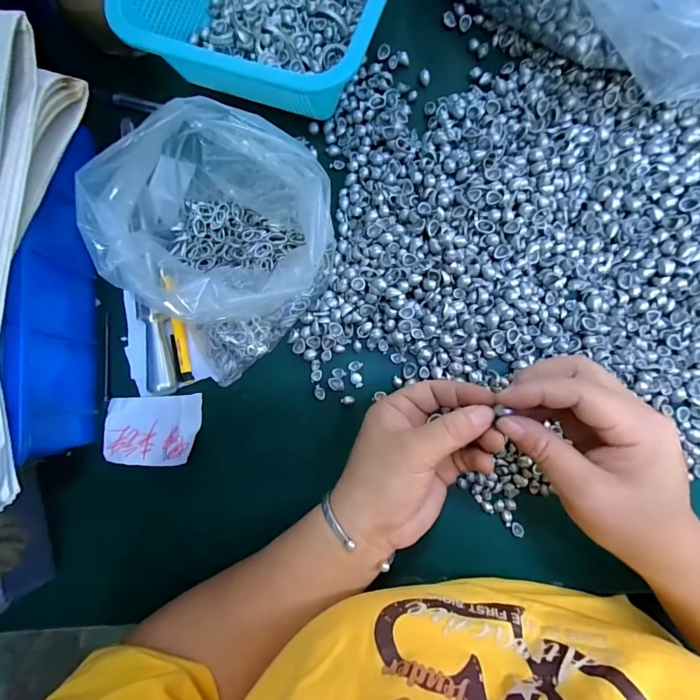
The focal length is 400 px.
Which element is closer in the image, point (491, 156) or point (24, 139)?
point (24, 139)

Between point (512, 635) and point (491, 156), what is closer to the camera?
point (512, 635)

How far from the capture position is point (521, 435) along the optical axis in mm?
228

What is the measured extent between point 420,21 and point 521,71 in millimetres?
101

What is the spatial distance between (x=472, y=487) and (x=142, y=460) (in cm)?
25.3

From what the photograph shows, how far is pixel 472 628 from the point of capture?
0.204 metres

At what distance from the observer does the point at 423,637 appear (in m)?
0.196

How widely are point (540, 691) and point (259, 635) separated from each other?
150 millimetres

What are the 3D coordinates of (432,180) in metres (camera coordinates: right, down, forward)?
(0.065, -0.134, 0.316)

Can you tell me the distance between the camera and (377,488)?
22.5 cm

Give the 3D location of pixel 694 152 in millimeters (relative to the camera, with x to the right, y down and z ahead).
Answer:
(261, -150, 304)

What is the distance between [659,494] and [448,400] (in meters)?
0.113

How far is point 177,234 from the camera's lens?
1.000 ft

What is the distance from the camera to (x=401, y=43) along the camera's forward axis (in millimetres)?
350

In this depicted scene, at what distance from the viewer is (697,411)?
0.292 meters

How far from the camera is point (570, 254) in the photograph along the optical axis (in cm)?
31.1

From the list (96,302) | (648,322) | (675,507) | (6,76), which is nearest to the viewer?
(675,507)

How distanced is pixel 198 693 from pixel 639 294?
0.381 metres

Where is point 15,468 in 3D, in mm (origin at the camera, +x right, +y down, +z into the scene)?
(-196, 69, 234)

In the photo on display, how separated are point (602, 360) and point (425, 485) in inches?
6.89

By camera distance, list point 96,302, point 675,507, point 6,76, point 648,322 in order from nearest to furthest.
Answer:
1. point 675,507
2. point 6,76
3. point 648,322
4. point 96,302

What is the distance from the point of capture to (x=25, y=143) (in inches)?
8.93

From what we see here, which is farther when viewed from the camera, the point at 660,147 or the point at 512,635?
the point at 660,147
